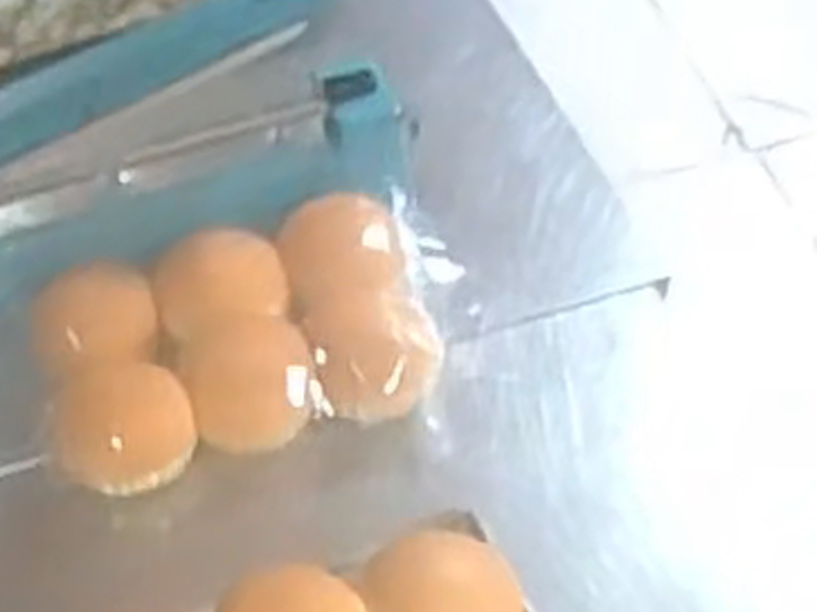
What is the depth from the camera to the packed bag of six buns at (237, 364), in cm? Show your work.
Opposite edges: (47, 429), (433, 317)
Actual size parallel to the image plane ~ 26.7 cm
Size in the image = sqrt((433 - 47)**2 + (429 - 317)**2) = 402 px
Focal length ~ 1570 px
Depth = focal length * actual size / size in the image = 1570 * 26.7 / 402 = 104.3 cm
